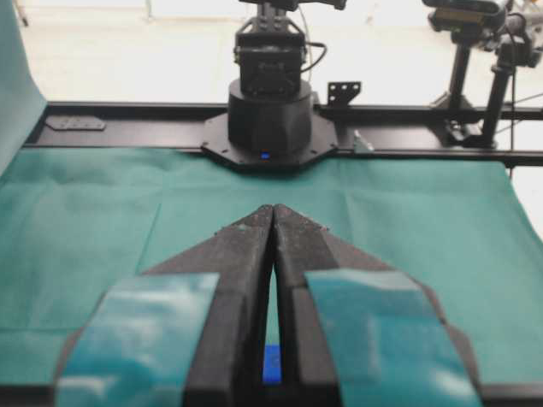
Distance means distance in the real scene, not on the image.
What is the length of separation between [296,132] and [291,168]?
0.06 meters

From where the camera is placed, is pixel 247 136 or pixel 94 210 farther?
pixel 247 136

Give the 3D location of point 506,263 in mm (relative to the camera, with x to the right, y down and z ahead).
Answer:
(48, 12, 112)

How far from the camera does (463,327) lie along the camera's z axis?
134 millimetres

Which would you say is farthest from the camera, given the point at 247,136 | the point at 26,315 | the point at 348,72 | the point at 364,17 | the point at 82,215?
the point at 364,17

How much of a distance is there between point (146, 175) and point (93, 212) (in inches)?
4.07

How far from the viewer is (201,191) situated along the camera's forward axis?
2.336 feet

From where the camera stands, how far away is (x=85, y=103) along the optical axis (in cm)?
94.5

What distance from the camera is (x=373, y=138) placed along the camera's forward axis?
2.801 feet

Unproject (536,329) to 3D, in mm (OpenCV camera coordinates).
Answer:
(44, 21, 90)

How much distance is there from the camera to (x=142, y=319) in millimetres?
65

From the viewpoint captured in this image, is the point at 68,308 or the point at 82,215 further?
the point at 82,215

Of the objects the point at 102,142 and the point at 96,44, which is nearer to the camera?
the point at 102,142

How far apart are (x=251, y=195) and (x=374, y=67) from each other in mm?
2639

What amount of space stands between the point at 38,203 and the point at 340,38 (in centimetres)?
322.7

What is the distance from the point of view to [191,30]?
3.76 metres

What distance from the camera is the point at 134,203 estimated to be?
0.69 m

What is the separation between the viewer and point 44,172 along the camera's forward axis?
2.451 feet

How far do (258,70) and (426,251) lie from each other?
0.65 meters

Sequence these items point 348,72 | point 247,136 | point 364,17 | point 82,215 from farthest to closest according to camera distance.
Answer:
1. point 364,17
2. point 348,72
3. point 247,136
4. point 82,215

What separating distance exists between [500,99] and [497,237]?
28.1 centimetres

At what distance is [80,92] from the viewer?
9.207ft

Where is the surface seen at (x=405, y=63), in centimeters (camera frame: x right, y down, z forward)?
(79.2, -82.5, 321.6)
